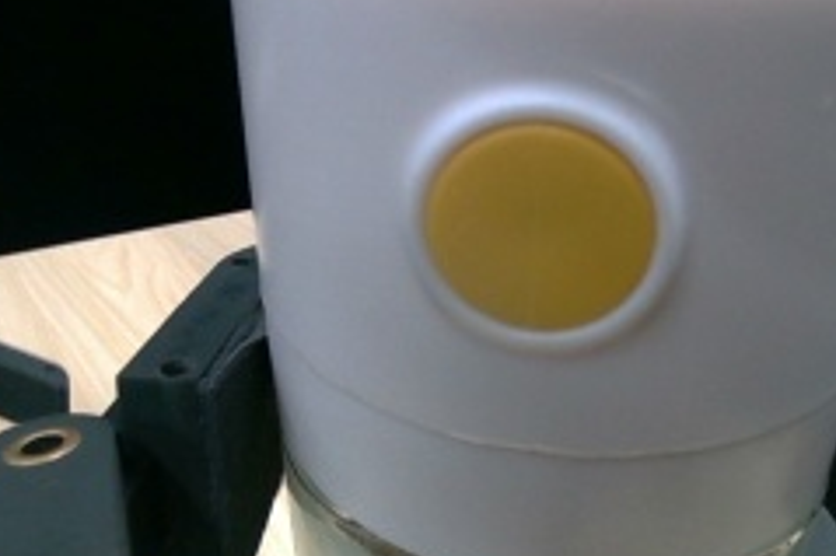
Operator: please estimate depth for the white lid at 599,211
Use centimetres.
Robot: 5.4
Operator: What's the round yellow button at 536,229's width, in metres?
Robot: 0.017
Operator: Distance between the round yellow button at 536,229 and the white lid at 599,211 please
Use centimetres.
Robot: 0.5
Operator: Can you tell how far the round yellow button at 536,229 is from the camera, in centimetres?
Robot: 5.5
